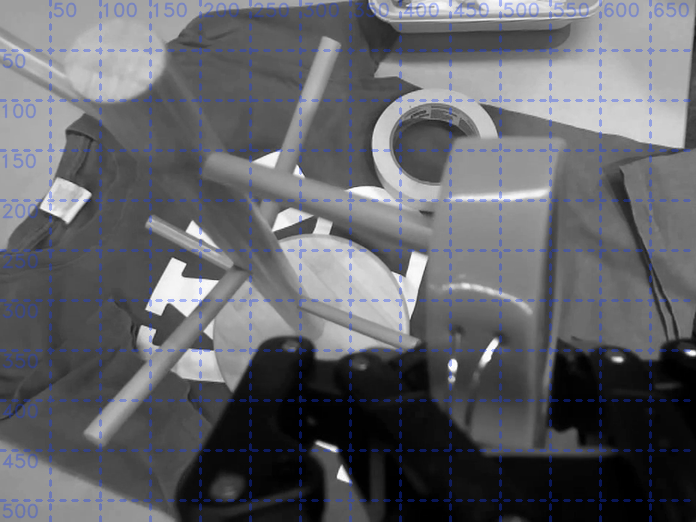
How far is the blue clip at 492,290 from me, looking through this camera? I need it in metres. 0.111 meters
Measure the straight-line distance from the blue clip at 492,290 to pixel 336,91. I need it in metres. 0.435 meters
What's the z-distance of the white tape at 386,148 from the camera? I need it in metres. 0.468 meters
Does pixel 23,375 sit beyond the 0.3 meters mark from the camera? yes
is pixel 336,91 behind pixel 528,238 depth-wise yes
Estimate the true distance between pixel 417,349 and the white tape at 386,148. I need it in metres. 0.363 meters
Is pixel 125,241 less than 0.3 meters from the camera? no
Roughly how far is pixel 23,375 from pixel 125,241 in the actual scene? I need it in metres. 0.132 meters
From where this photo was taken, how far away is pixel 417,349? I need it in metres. 0.126 meters
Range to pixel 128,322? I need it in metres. 0.449 meters
